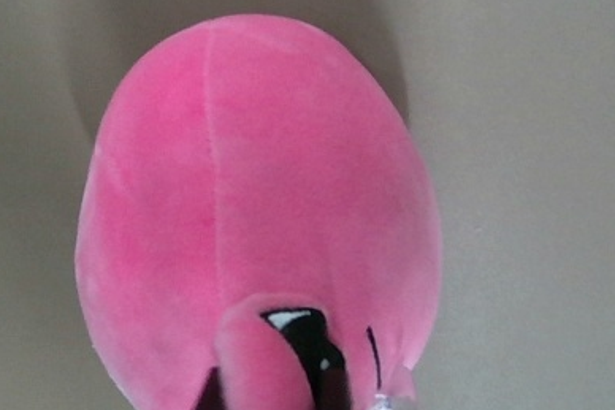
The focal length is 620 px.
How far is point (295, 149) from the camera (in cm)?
18.4
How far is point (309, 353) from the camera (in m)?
0.154
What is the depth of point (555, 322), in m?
0.332
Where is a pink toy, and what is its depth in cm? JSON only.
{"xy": [259, 205], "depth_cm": 17.3}
